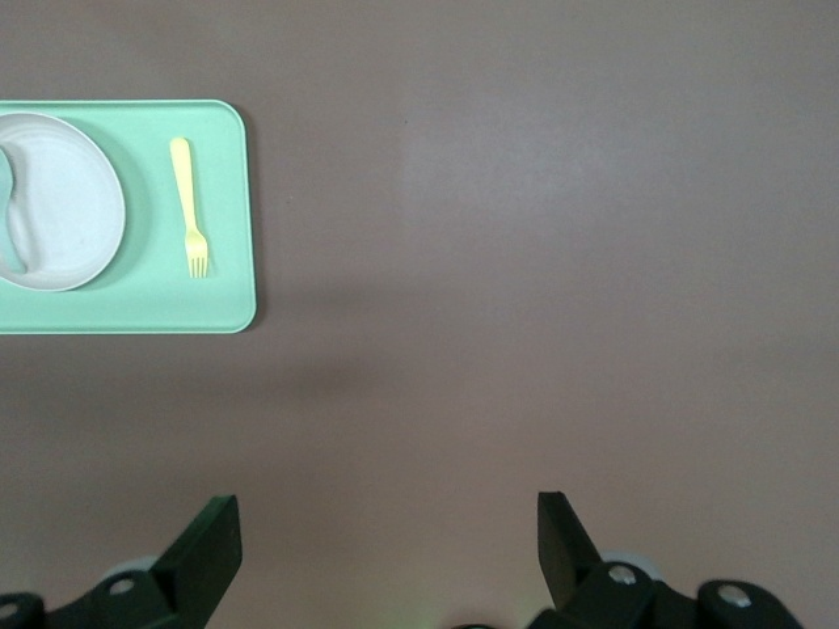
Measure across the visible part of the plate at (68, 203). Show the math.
Actual span ≈ 19.2 cm
Opposite edges: (62, 121), (62, 290)
Span in pixels = 290 - 121 = 169 px
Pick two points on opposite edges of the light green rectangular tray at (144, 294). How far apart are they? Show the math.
Actual span ≈ 26.7 cm
Opposite edges: (126, 102), (127, 332)
Span in pixels = sqrt((127 - 126)^2 + (332 - 102)^2) = 230 px
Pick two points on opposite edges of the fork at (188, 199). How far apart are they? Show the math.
Actual span ≈ 15.8 cm
Opposite edges: (179, 138), (201, 277)
Span in pixels = sqrt((201 - 179)^2 + (277 - 138)^2) = 141 px
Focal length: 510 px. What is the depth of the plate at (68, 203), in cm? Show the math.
Distance = focal length * actual span / span in pixels = 510 * 19.2 / 169 = 57.9 cm
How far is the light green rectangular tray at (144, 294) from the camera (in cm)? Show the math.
Distance = focal length * actual span / span in pixels = 510 * 26.7 / 230 = 59.2 cm
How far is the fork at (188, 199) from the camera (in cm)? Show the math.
Distance = focal length * actual span / span in pixels = 510 * 15.8 / 141 = 57.1 cm
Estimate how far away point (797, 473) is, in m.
0.638
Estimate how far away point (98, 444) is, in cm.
64.3
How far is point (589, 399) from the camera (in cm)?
62.4
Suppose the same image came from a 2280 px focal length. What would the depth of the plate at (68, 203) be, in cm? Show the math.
Distance = focal length * actual span / span in pixels = 2280 * 19.2 / 169 = 259.0 cm
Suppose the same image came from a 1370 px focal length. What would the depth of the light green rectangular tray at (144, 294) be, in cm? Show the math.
Distance = focal length * actual span / span in pixels = 1370 * 26.7 / 230 = 159.0 cm
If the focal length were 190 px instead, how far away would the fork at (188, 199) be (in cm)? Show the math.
Distance = focal length * actual span / span in pixels = 190 * 15.8 / 141 = 21.3 cm
